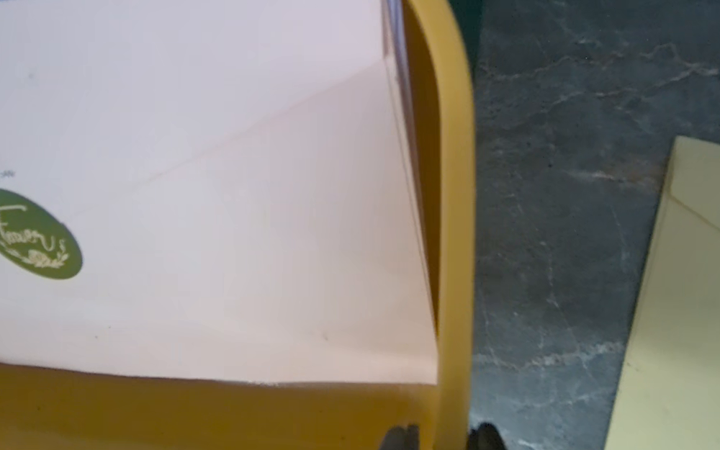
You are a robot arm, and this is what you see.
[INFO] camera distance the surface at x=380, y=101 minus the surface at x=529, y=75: -4.4 centimeters
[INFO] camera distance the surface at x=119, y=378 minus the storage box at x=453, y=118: 10.7 centimeters
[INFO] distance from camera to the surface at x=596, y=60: 13.3 centimeters
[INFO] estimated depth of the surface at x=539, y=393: 14.7 centimeters
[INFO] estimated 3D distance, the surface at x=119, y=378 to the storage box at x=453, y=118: 15.7 centimeters
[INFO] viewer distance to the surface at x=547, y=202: 14.1 centimeters
